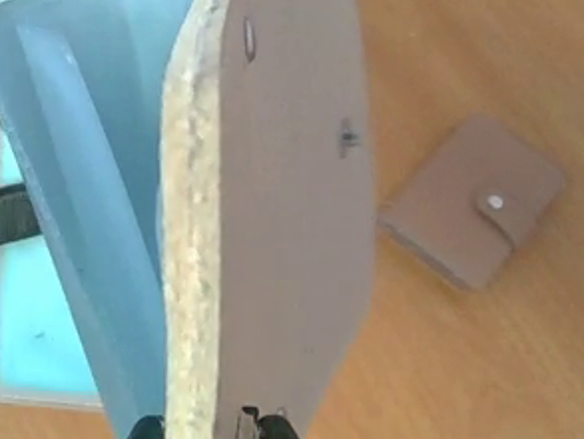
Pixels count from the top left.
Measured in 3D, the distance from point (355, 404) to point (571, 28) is 32.7 centimeters.
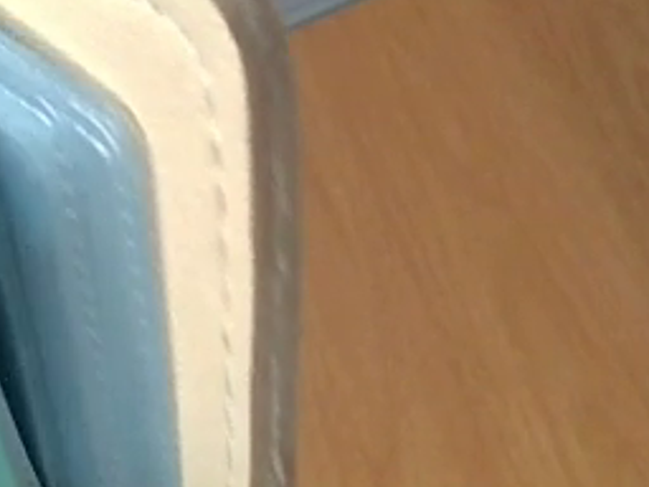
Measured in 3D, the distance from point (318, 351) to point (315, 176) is 11.6 centimeters.
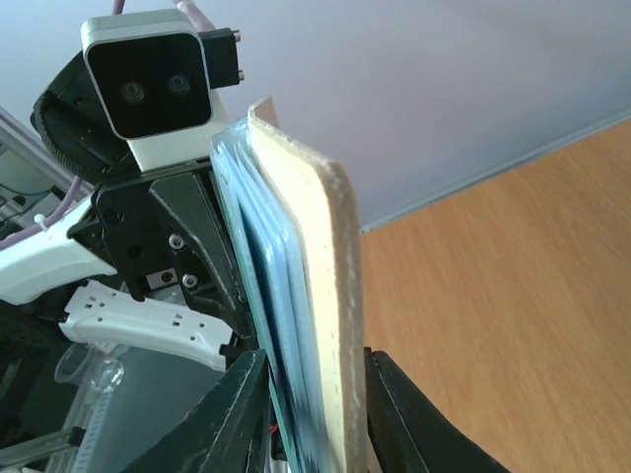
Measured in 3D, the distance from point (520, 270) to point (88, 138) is 48.7 centimeters.
